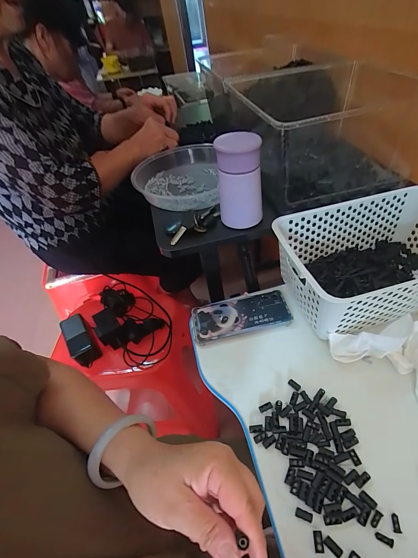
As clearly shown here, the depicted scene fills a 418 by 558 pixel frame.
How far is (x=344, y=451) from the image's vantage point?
0.273m

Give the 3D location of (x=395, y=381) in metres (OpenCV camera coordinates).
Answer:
(0.266, 0.147, 0.327)

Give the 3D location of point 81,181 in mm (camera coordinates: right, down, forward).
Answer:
(-260, -195, 642)

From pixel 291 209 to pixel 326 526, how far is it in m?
0.467

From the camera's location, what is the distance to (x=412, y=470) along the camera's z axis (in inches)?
9.79

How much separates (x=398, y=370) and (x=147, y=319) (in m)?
0.578

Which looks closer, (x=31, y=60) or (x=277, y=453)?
(x=277, y=453)

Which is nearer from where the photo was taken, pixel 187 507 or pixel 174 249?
pixel 187 507

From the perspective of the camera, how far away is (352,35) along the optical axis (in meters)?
0.769

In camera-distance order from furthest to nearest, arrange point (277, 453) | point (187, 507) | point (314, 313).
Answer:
point (314, 313)
point (277, 453)
point (187, 507)

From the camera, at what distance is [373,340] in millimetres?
333

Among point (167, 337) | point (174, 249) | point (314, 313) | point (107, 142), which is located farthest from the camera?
point (107, 142)

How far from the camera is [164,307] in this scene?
0.761 m

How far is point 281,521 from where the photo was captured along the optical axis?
0.787 ft

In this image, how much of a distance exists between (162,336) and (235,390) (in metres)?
0.350

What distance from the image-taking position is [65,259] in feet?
2.779

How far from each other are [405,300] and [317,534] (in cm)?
31.7

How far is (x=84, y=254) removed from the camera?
0.859 meters

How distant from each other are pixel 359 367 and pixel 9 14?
988mm

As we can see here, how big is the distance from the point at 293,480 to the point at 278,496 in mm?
24

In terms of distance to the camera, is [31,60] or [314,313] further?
[31,60]

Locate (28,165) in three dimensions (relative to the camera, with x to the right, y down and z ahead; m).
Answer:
(-0.350, -0.213, 0.622)

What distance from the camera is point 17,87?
2.413 feet
